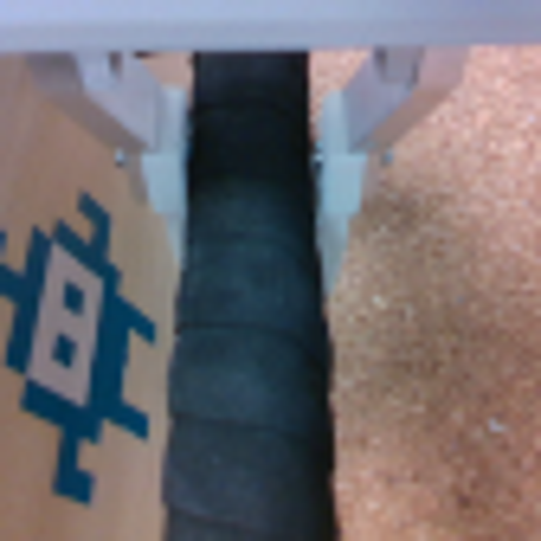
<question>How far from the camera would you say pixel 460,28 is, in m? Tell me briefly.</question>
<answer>Pixel 460,28 appears at a camera distance of 0.083 meters.</answer>
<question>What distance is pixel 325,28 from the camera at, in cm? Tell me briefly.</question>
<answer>The estimated depth of pixel 325,28 from the camera is 8.2 centimeters.</answer>
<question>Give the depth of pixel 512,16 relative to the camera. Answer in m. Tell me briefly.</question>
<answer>From the viewpoint of this photo, pixel 512,16 is 0.081 meters away.</answer>
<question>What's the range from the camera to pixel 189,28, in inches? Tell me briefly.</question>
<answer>The distance from the camera to pixel 189,28 is 3.2 inches.</answer>
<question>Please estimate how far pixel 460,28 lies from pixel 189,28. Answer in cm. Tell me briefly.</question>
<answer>The real-world distance between pixel 460,28 and pixel 189,28 is approximately 3.3 centimeters.</answer>
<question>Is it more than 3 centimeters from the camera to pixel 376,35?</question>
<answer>Yes.</answer>
